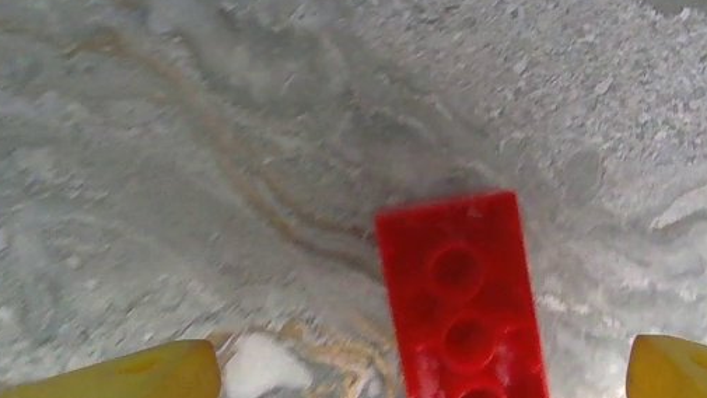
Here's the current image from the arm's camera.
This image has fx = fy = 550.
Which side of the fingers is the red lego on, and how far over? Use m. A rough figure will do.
0.01 m to the right.
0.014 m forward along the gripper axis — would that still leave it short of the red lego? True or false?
True.
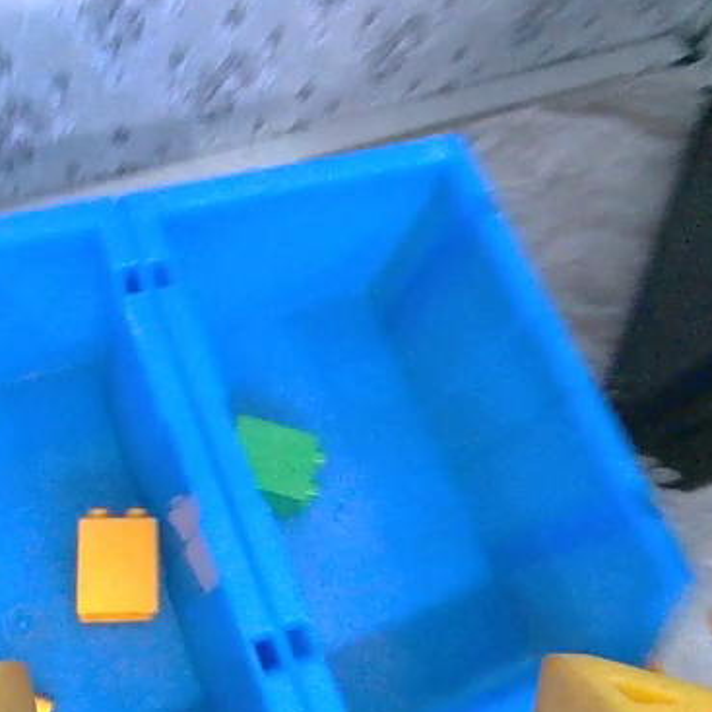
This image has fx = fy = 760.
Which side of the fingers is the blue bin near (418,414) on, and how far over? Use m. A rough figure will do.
0.07 m to the right.
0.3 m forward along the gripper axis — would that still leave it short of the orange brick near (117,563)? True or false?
False.
